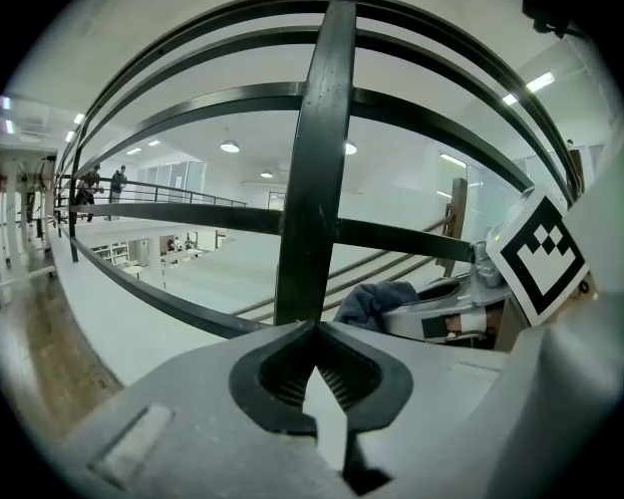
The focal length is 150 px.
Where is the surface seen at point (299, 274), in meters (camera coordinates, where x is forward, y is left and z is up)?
(0.174, 0.014, -0.029)

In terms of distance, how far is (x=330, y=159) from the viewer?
149mm

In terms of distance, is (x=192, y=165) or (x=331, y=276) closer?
(x=331, y=276)

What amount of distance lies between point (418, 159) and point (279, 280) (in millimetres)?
3685

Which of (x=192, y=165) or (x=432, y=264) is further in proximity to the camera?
(x=192, y=165)

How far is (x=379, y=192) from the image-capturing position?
60.15 inches

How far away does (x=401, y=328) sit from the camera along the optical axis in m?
0.12

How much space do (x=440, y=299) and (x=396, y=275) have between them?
69.18 inches

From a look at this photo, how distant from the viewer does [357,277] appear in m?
1.66

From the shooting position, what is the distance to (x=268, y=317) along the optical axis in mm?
1814

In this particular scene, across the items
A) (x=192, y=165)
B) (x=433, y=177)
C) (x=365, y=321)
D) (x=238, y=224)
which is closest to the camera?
(x=365, y=321)

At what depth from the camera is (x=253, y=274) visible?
176.3cm

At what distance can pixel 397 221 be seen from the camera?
154.5cm

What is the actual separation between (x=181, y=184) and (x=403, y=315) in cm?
715.7

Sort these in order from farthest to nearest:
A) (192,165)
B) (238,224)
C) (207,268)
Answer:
(192,165)
(207,268)
(238,224)

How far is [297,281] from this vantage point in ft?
0.58

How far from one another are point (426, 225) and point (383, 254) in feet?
2.12

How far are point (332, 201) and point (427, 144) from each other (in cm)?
337.9

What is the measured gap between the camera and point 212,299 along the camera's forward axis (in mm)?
1874

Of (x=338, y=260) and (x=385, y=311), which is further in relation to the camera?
(x=338, y=260)

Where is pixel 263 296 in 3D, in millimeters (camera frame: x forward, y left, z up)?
(1787, 602, -586)

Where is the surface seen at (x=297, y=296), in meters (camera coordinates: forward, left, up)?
(0.180, 0.018, -0.058)

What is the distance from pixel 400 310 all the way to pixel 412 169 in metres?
3.76
